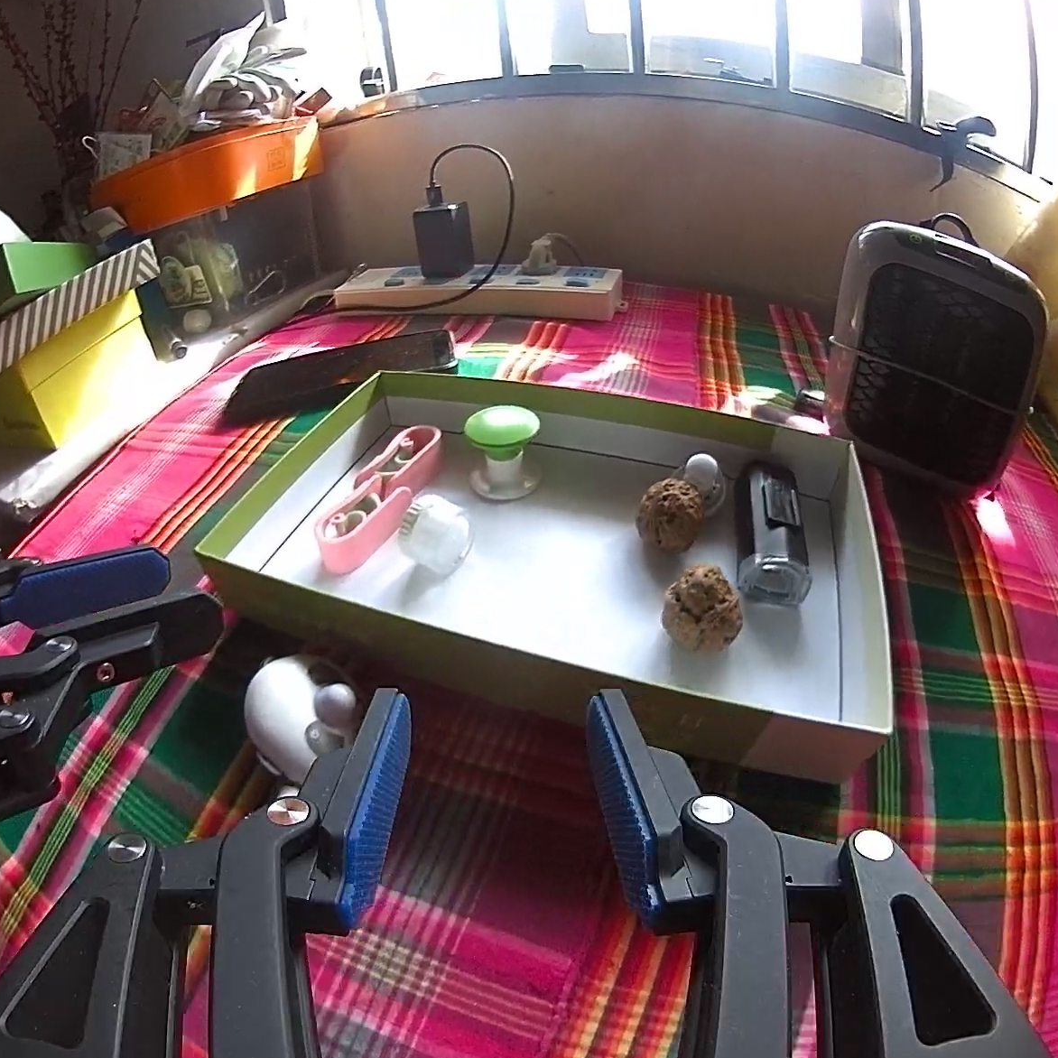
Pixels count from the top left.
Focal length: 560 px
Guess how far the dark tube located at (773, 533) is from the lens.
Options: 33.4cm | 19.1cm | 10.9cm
19.1cm
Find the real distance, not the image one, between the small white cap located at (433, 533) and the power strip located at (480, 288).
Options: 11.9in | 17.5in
11.9in
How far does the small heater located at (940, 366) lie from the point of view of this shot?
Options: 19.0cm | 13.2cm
19.0cm
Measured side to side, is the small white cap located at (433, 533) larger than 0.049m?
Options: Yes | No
No
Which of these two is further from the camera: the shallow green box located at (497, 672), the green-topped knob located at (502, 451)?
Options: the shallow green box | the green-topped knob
the green-topped knob
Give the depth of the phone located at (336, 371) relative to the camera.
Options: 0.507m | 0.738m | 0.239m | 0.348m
0.348m
